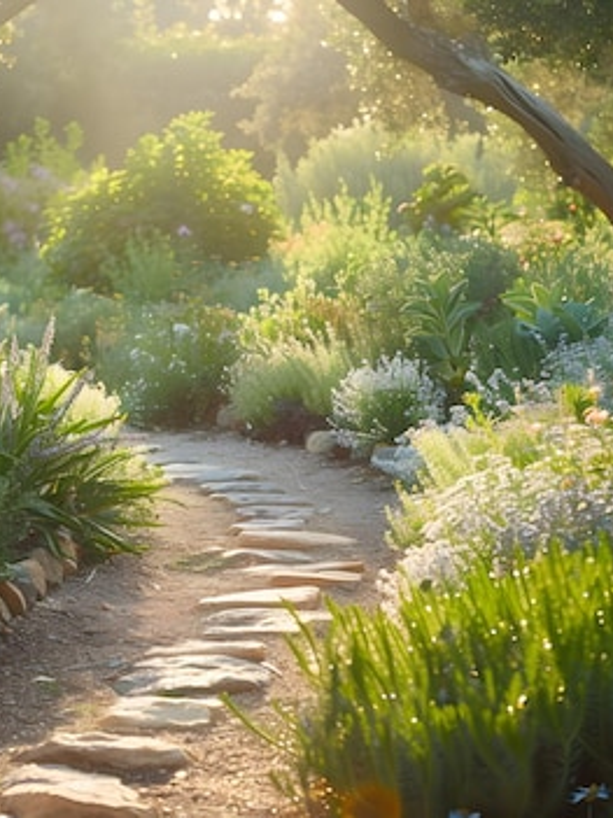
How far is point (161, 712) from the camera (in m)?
4.781
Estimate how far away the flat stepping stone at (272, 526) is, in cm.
776.6
